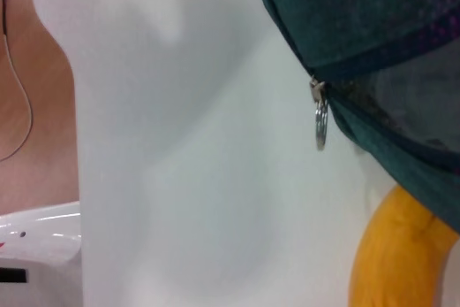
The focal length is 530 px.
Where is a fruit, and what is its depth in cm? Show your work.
Location: (395, 301)
Opposite edges: (351, 278), (436, 295)
Apparent span = √((436 − 351)² + (295 − 278)²) = 87 px
Physical span ≈ 3.9 cm
Distance from the camera = focal length × physical span ÷ apparent span = 530 × 3.9 ÷ 87 = 23.8 cm
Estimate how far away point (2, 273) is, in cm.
67.3
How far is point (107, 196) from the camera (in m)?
0.286
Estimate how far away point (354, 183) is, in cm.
27.2
